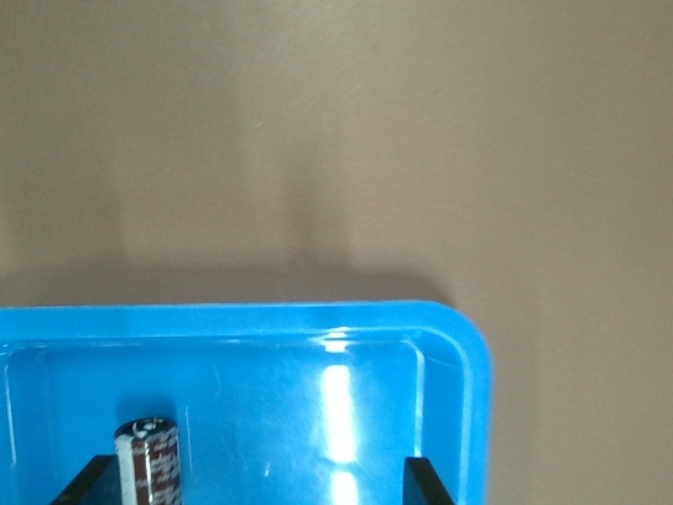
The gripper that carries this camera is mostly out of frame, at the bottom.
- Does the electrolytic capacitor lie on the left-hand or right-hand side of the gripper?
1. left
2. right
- 1
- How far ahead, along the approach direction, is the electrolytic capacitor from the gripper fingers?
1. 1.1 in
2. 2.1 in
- 2
